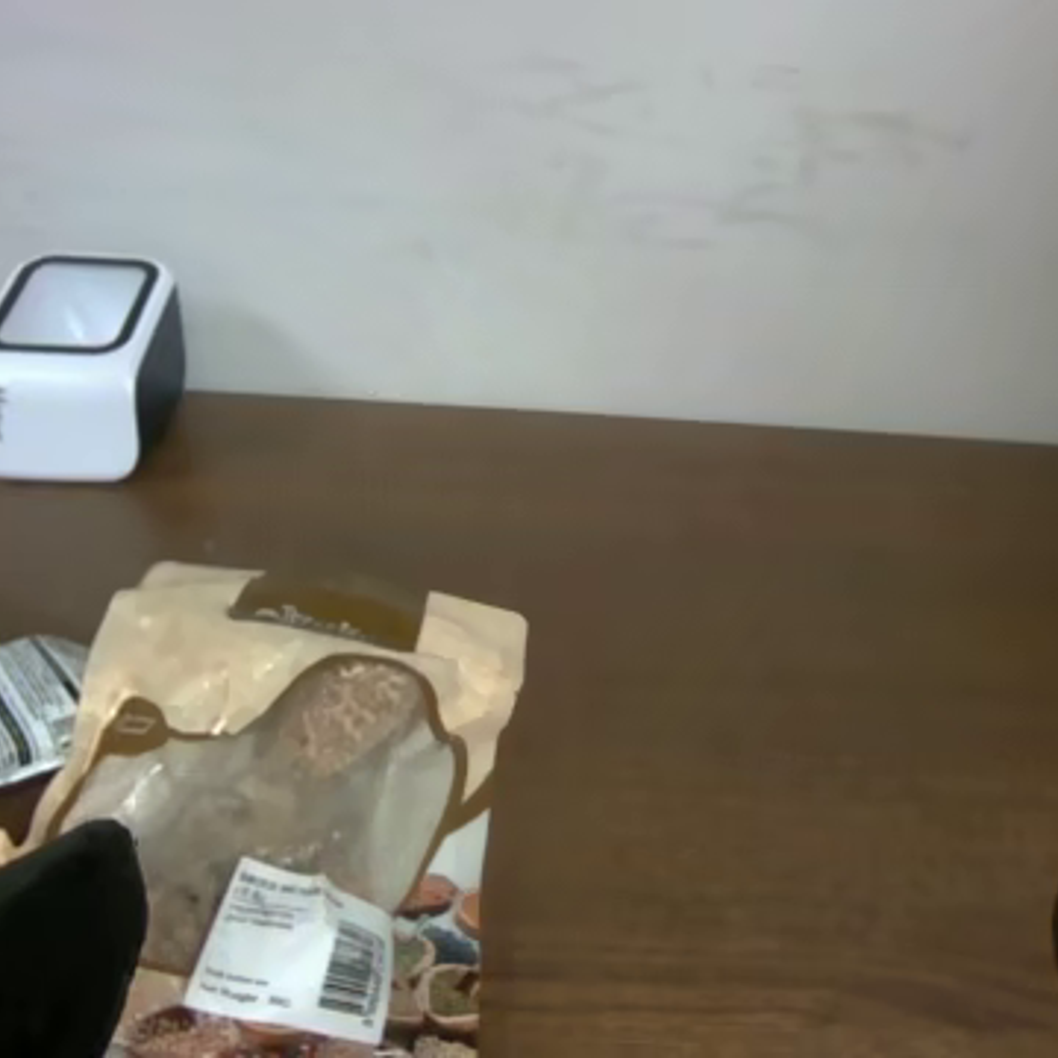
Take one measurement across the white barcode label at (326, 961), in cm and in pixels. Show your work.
Actual span ~ 4.6 cm
Endpoints: (213, 932), (389, 978)
Apparent span = sqrt((389 - 213)**2 + (978 - 932)**2) = 182 px
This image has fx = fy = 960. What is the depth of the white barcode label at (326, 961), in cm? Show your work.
Depth = focal length * actual span / apparent span = 960 * 4.6 / 182 = 24.3 cm
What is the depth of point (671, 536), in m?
0.50
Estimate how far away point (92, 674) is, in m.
0.32
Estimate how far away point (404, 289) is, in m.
0.60
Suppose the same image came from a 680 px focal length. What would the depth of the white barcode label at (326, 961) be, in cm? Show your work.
Depth = focal length * actual span / apparent span = 680 * 4.6 / 182 = 17.2 cm
